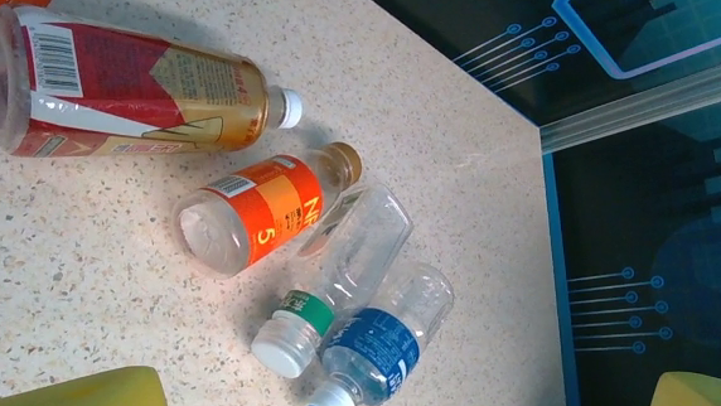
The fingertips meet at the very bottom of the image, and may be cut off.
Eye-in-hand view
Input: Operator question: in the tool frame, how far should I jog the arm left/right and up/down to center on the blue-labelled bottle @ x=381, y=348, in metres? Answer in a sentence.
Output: To line the gripper up with the blue-labelled bottle @ x=381, y=348 in its own frame, it should move 0.019 m left and 0.178 m down.
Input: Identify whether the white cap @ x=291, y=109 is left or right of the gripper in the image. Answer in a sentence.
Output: In the photo, the white cap @ x=291, y=109 is found to the left of the gripper.
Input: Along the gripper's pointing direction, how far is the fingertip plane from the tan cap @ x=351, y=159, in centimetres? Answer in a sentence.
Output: The axial distance from the jaws to the tan cap @ x=351, y=159 is 30.9 cm.
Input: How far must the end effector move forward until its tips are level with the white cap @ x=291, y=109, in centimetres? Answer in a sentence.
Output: For the fingertips to be even with the white cap @ x=291, y=109, the arm must advance 28.9 cm.
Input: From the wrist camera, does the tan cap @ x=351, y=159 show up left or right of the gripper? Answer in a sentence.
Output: To line up with the tan cap @ x=351, y=159, the gripper must shift left.
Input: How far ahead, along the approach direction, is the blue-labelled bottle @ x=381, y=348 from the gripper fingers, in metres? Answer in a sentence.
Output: In the pointing direction, the distance still to close between the jaws and the blue-labelled bottle @ x=381, y=348 is 0.209 m.
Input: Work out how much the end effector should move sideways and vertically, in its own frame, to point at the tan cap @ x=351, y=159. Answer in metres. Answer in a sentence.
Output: The in-plane displacement from the gripper axis to the tan cap @ x=351, y=159 amounts to 0.046 m left and 0.069 m down.
